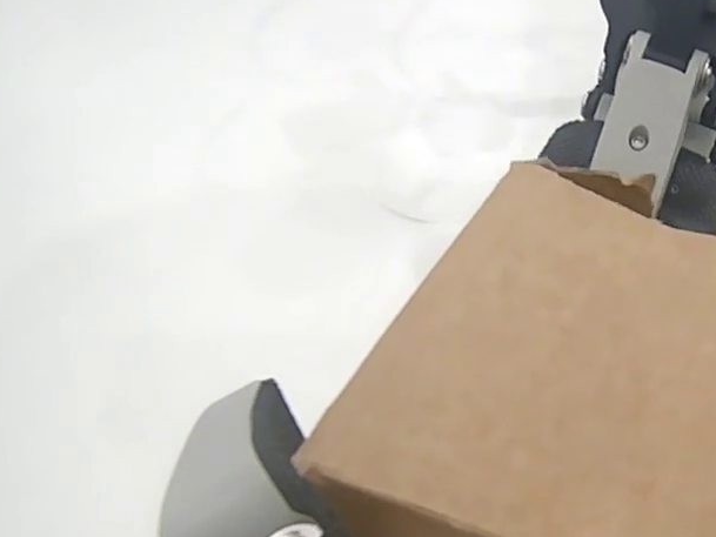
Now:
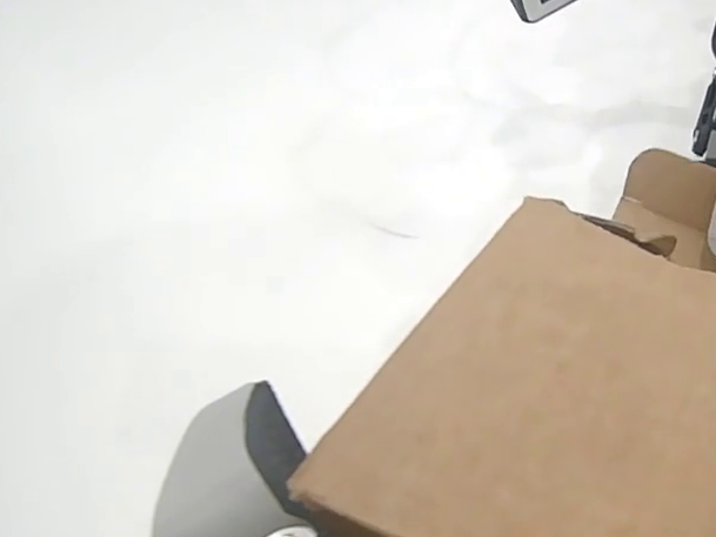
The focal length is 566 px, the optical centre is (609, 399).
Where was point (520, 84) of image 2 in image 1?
[537, 71]
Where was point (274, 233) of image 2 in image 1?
[285, 212]
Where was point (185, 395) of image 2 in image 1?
[190, 373]
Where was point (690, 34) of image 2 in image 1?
hidden
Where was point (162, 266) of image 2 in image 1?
[170, 241]
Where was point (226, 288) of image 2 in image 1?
[235, 266]
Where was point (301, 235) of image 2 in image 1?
[313, 215]
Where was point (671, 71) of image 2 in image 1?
hidden
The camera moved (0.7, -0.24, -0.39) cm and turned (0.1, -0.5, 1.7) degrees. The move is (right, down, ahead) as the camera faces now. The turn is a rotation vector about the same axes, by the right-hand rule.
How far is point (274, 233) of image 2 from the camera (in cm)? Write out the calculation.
In image 1: (285, 212)
Lens distortion: too large to triangulate
Depth by eye ~ 21.7 cm
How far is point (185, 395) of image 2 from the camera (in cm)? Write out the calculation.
In image 1: (190, 373)
Lens distortion: too large to triangulate
Depth by eye ~ 17.5 cm
